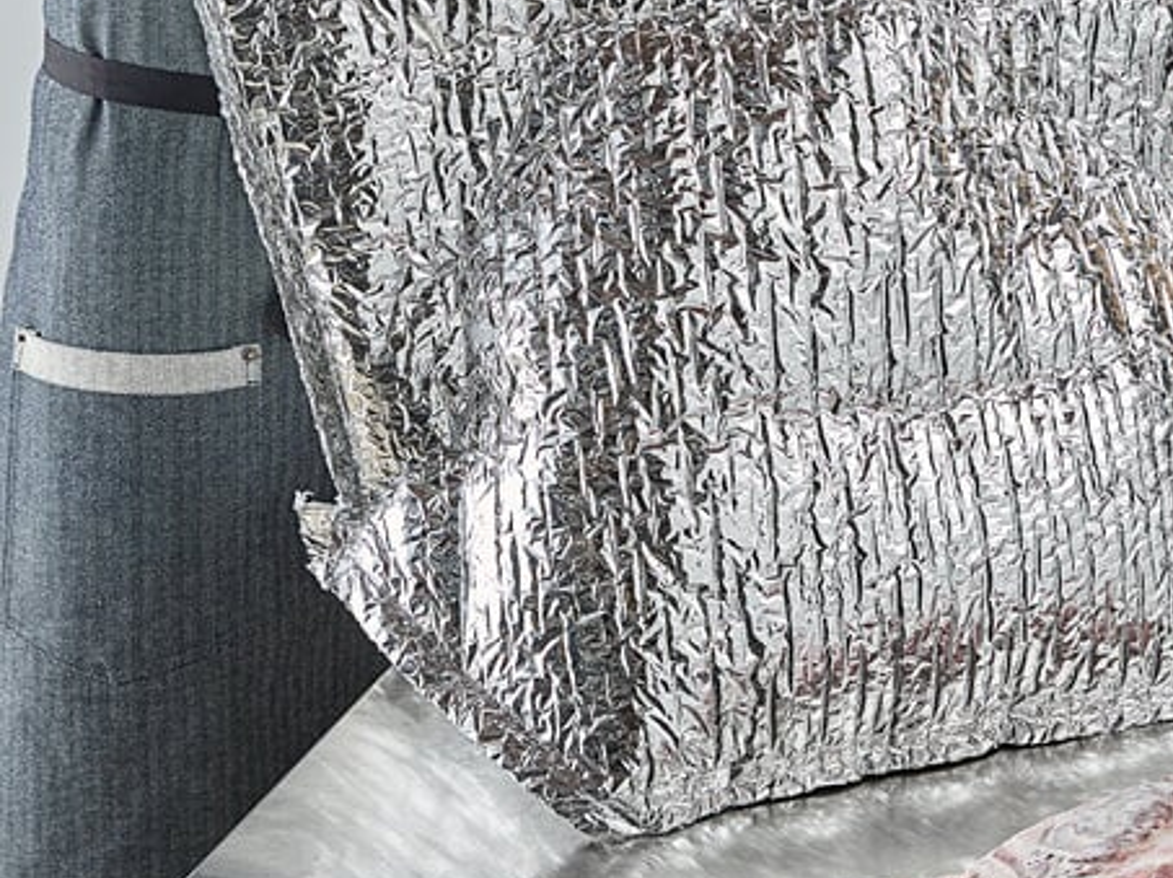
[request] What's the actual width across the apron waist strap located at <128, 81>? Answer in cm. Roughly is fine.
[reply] Somewhere near 3 centimetres.
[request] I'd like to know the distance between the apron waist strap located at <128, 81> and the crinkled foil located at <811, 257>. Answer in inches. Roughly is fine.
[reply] My estimate is 30 inches.
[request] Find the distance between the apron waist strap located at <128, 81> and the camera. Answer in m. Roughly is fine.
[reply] It's about 2.43 metres away.
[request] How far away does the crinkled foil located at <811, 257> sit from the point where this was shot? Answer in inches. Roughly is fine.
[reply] Depth: 73 inches.
